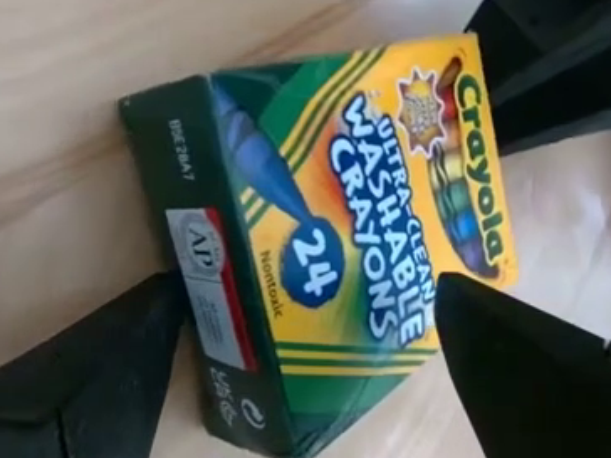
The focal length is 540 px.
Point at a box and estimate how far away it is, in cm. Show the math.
Position in the image: (319, 163)
Opposite edges: (294, 62), (385, 392)
Span in pixels = √((385 - 294)² + (392 - 62)²) = 342 px
Actual span ≈ 6.8 cm
Distance = focal length × actual span / span in pixels = 540 × 6.8 / 342 = 10.7 cm
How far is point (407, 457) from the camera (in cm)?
17.3
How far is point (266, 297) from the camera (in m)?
0.093
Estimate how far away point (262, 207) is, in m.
0.093
